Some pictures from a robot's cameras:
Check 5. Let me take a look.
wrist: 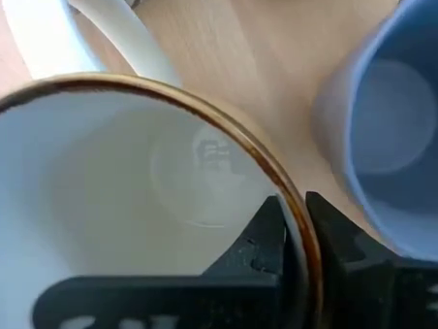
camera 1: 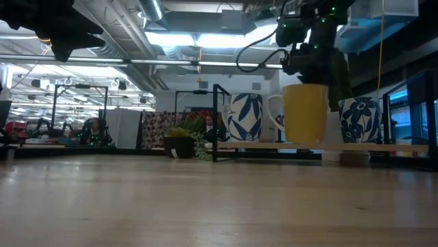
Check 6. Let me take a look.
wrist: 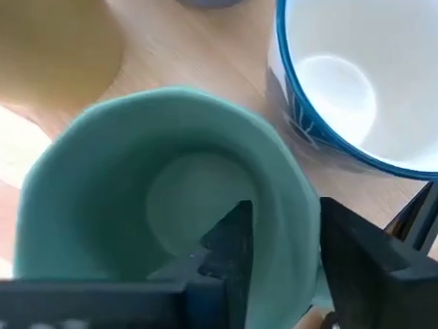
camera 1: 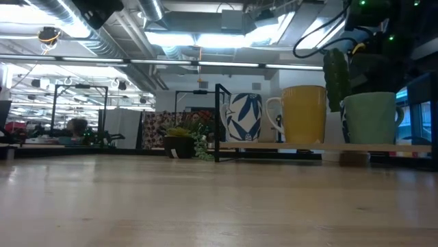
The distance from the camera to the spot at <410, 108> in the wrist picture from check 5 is 0.176 meters.
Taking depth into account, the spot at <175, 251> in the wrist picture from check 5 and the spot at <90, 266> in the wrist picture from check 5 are 0.035 meters apart.
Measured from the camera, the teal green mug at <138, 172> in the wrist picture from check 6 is 0.142 meters away.
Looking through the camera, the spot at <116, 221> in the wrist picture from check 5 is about 0.141 meters away.
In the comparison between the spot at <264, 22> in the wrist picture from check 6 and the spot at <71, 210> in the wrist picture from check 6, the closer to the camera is the spot at <71, 210> in the wrist picture from check 6.
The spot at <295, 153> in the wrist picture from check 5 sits 0.189 meters from the camera.
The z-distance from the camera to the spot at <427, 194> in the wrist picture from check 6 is 0.207 meters.
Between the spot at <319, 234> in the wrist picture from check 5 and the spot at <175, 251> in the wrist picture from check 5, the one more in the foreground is the spot at <319, 234> in the wrist picture from check 5.
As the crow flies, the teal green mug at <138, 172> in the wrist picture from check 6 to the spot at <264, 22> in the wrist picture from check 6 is 0.129 meters.
